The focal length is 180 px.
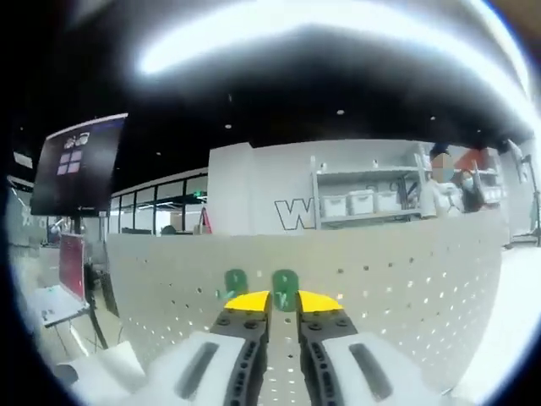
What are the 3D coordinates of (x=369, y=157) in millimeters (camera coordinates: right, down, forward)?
(1454, -818, 2593)

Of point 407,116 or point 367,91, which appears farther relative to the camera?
point 407,116

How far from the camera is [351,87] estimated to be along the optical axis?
5.543 feet

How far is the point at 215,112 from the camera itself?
2090mm

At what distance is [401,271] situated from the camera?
13.9cm

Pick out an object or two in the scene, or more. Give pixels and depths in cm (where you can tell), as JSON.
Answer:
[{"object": "dark wall screen", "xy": [80, 165]}, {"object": "plate", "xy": [406, 279], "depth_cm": 13.7}]

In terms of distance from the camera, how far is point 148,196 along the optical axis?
4011 millimetres

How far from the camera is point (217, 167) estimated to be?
287.6 centimetres

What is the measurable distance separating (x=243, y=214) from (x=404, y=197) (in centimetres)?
256.4

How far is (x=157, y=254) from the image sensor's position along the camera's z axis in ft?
0.627

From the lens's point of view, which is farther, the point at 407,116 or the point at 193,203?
the point at 193,203

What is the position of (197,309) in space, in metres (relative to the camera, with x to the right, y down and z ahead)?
(-0.100, 0.123, 0.172)

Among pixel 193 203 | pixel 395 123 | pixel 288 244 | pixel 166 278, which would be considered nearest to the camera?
pixel 288 244

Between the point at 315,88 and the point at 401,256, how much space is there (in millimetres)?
2210

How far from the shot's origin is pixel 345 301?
0.147 m

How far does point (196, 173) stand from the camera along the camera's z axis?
3.689 m

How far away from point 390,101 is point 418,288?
264.5 cm

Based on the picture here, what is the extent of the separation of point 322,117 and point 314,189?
3.710ft
